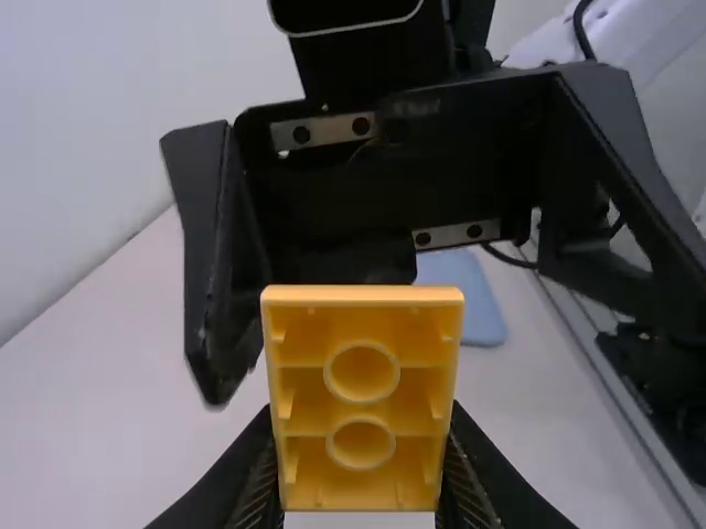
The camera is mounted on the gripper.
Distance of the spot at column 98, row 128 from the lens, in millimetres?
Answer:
623 mm
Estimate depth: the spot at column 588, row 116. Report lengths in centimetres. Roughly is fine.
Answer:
11 cm
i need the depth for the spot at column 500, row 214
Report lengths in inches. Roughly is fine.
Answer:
6 in
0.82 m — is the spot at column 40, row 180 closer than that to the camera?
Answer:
yes
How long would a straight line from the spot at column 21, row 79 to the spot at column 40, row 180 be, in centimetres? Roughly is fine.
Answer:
11 cm
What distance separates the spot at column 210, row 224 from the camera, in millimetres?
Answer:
96 mm
